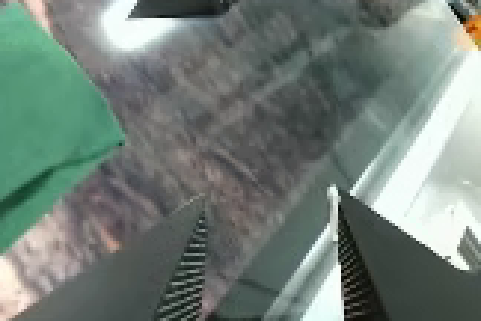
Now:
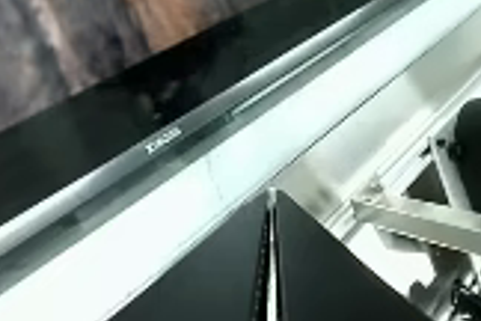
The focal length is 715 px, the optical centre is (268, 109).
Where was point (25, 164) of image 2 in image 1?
out of view
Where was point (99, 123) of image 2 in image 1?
out of view
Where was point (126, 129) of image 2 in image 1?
out of view
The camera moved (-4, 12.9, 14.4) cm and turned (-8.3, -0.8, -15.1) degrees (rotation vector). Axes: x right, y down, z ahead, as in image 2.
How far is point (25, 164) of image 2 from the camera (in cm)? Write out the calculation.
Match in image 1: out of view, so can't triangulate
Depth ≈ 35.6 cm
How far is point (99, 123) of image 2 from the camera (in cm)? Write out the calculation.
Match in image 1: out of view, so can't triangulate
Depth ≈ 39.2 cm
